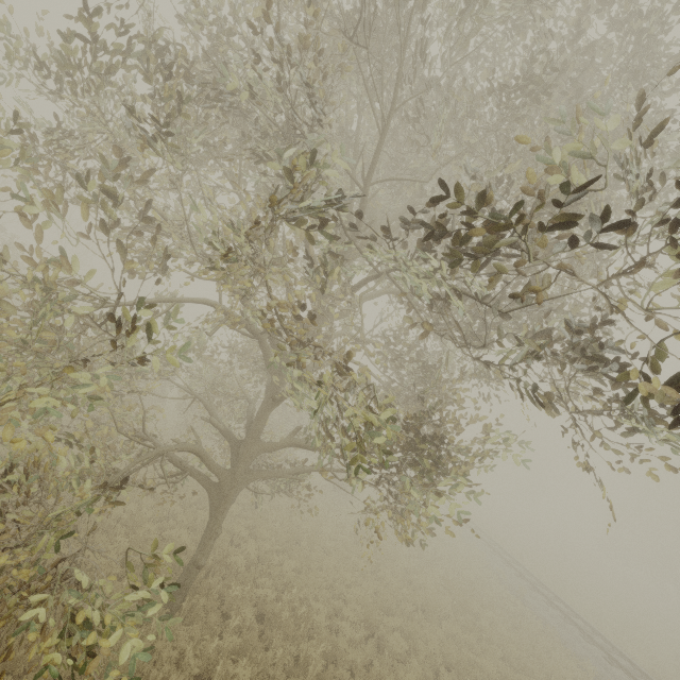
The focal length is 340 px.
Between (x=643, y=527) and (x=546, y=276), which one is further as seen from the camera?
(x=643, y=527)

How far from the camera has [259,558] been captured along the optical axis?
11.6 metres

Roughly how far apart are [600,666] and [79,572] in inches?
840

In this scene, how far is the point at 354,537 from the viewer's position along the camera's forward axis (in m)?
16.2

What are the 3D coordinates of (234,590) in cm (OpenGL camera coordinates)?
(-278, -659, -895)

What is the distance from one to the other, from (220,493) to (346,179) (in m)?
8.36

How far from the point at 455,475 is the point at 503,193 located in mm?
4451

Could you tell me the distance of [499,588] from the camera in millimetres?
18969

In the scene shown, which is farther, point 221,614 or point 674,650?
point 674,650

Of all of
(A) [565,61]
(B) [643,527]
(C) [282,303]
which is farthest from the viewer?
(B) [643,527]

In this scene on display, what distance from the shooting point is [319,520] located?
16375 mm

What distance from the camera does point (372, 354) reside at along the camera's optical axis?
495cm

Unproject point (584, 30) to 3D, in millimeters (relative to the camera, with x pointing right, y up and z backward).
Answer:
(4561, 5768, -6332)

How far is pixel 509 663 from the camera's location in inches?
491

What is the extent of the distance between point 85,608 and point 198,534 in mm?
7855

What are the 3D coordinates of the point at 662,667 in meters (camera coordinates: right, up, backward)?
(17.06, -17.34, -17.98)

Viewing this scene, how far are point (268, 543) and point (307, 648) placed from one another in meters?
4.32

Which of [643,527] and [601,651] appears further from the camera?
[643,527]

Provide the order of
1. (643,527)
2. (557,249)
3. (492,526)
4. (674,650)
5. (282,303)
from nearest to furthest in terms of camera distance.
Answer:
1. (557,249)
2. (282,303)
3. (674,650)
4. (492,526)
5. (643,527)

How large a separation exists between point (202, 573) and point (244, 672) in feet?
10.3

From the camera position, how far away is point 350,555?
14.1 metres

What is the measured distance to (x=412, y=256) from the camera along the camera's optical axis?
560 centimetres
